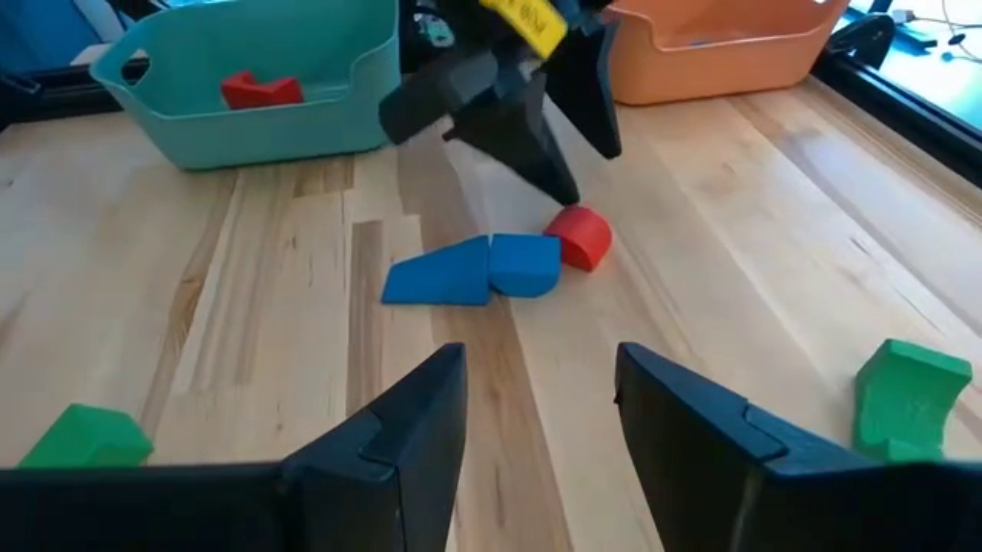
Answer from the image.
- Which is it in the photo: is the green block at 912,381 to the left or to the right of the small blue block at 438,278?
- right
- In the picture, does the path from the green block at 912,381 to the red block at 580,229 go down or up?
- up
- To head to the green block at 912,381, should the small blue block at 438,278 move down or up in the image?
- down
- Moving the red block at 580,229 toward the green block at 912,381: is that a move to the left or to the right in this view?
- right
